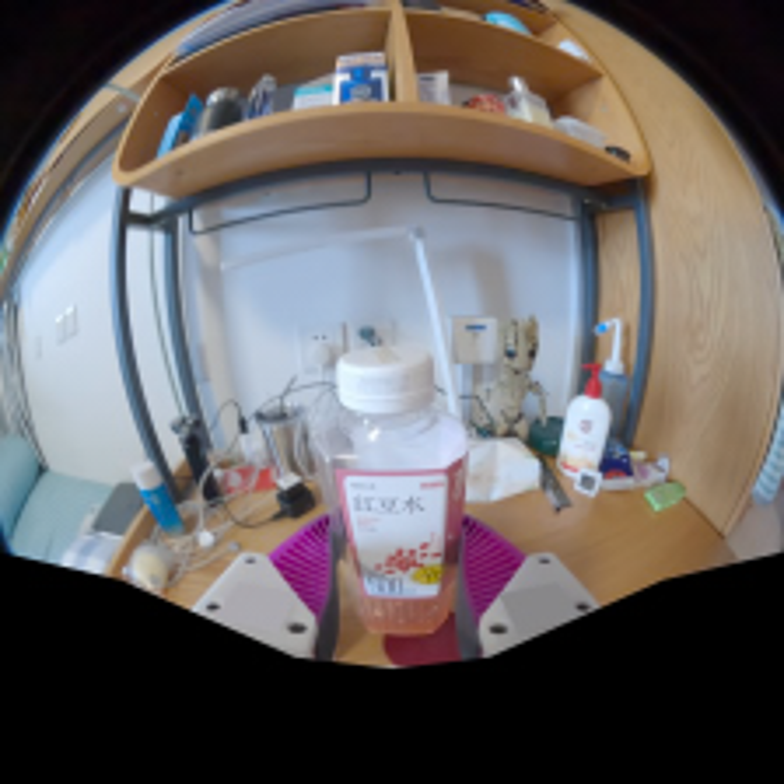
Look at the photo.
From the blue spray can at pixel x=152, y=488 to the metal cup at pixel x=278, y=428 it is 22 cm.
